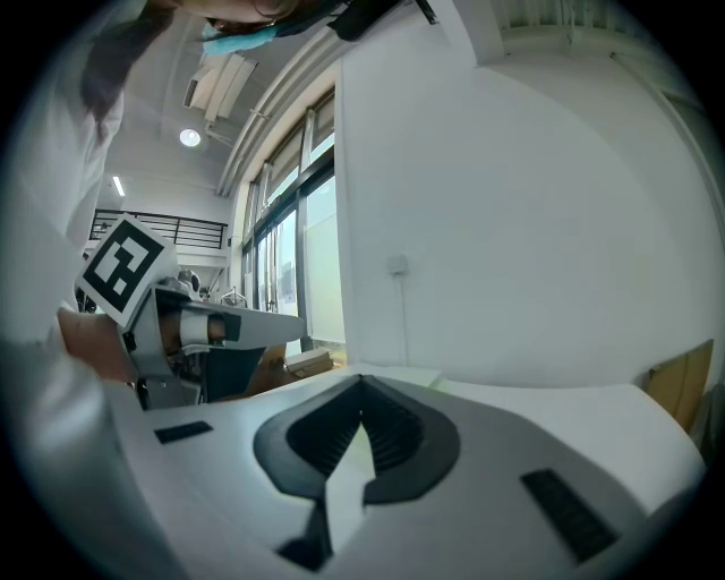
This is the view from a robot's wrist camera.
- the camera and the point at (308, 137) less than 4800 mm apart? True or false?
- True.
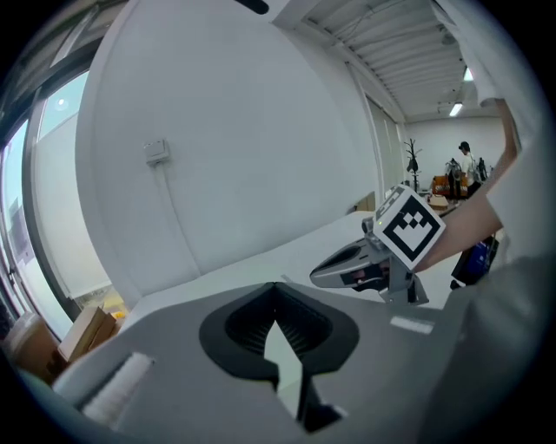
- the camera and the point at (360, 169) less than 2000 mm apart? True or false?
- True.
